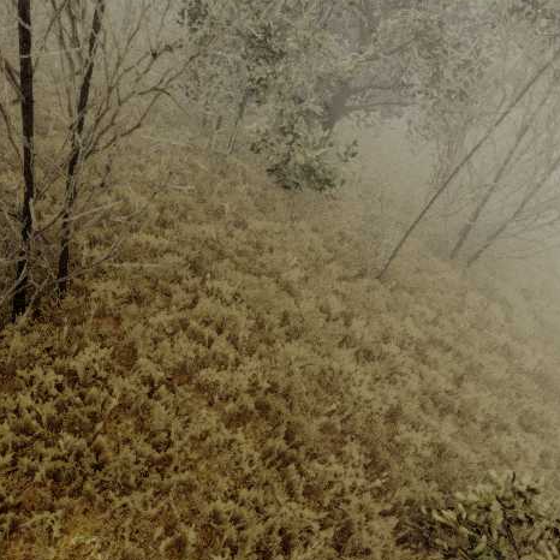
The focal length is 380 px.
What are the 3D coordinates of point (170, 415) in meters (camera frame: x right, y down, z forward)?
(-1.37, 1.65, 4.79)

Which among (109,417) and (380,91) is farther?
(380,91)

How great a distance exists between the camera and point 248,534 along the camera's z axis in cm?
421

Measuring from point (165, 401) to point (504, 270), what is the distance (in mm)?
12352

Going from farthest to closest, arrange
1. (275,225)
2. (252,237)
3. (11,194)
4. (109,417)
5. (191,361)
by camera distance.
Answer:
1. (275,225)
2. (252,237)
3. (11,194)
4. (191,361)
5. (109,417)

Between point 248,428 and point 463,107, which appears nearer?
point 248,428

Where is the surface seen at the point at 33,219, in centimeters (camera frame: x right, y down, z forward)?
(-247, -61, 371)

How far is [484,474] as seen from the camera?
637 centimetres

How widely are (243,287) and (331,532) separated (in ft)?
14.0

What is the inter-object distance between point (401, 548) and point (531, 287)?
411 inches

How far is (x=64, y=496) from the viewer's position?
3.99 metres

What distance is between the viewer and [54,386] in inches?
187

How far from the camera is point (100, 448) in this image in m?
4.38

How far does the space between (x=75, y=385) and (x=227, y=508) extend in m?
2.46

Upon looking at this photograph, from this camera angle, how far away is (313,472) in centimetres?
500

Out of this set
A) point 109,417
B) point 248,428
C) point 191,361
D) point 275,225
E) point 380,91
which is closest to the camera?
point 109,417

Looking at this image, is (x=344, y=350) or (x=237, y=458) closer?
(x=237, y=458)

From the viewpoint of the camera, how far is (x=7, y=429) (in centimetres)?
404

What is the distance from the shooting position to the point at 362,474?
4.84 m

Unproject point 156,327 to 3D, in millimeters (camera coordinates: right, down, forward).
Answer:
(-1908, 719, 5896)

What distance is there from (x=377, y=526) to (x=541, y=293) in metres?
11.0

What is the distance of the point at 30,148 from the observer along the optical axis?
3.51 meters

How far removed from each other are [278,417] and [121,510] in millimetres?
2207
